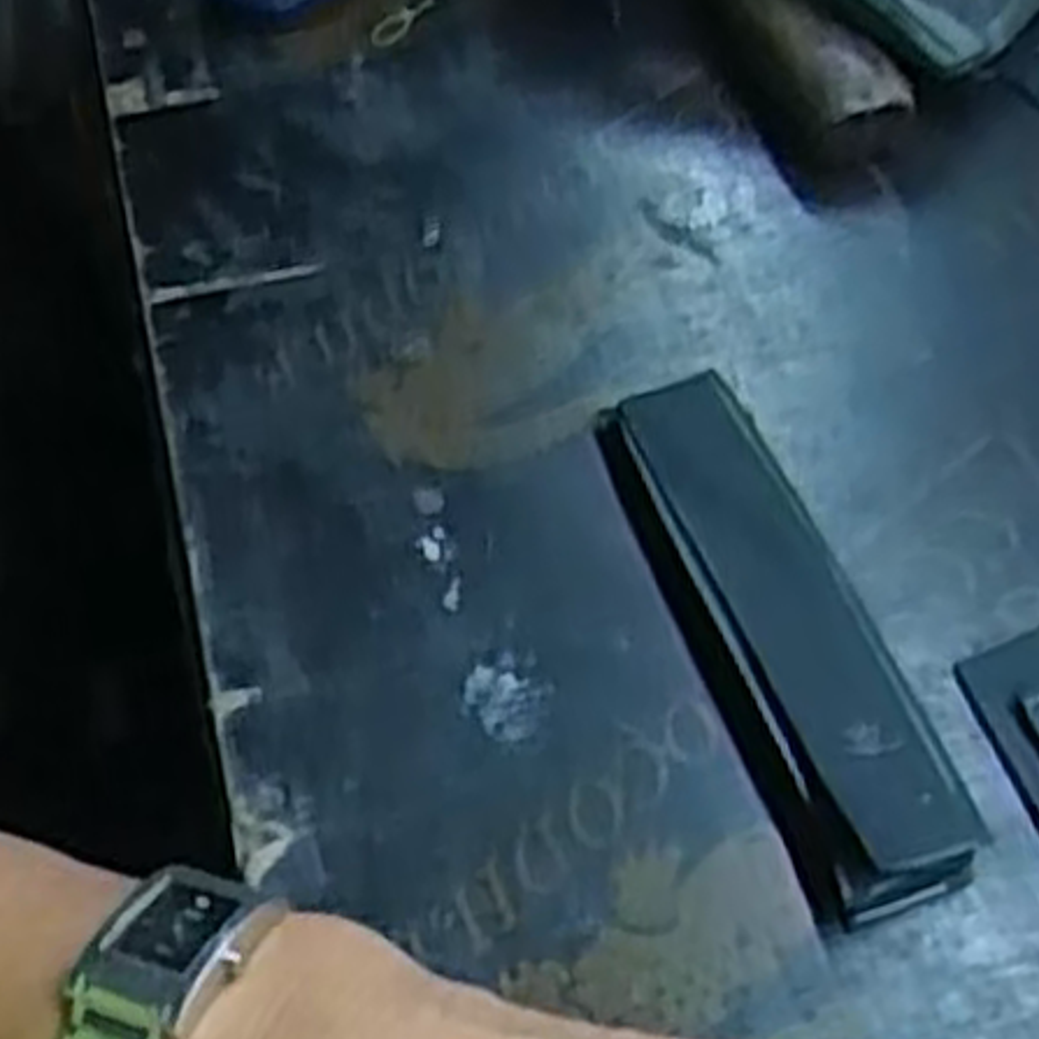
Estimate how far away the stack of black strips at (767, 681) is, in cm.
37.1
